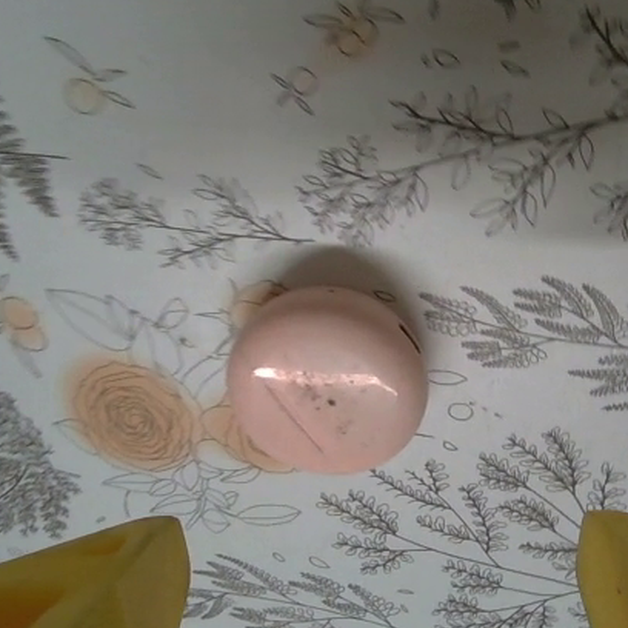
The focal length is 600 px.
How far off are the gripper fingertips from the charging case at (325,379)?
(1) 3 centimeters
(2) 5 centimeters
2

